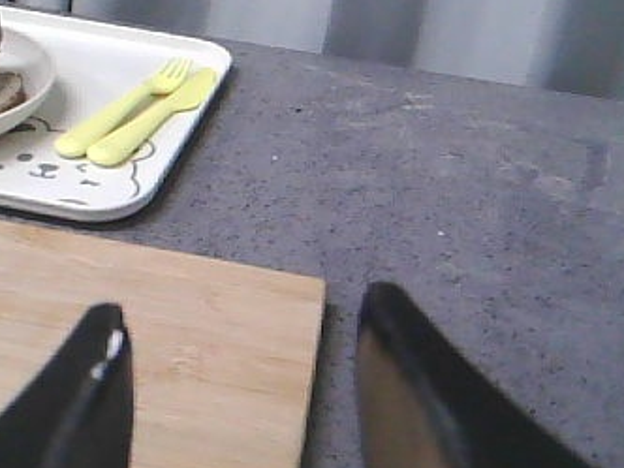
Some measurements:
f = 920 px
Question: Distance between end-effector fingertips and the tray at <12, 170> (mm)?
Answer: roughly 438 mm

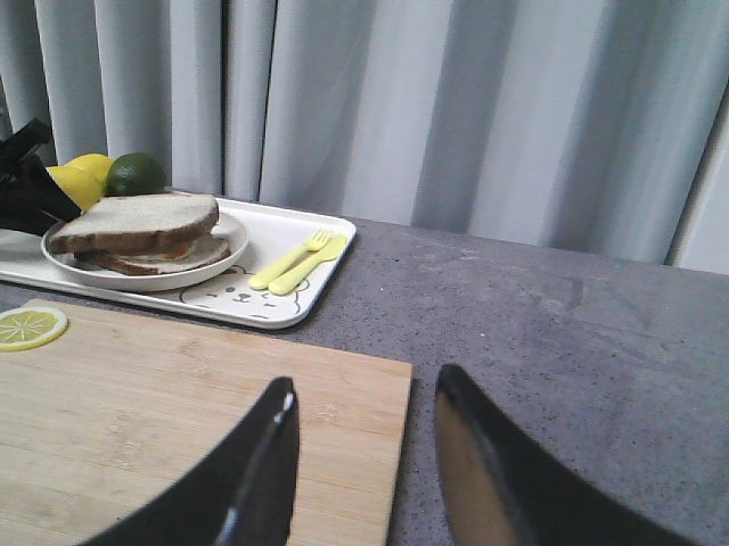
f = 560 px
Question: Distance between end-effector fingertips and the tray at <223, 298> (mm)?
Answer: roughly 435 mm

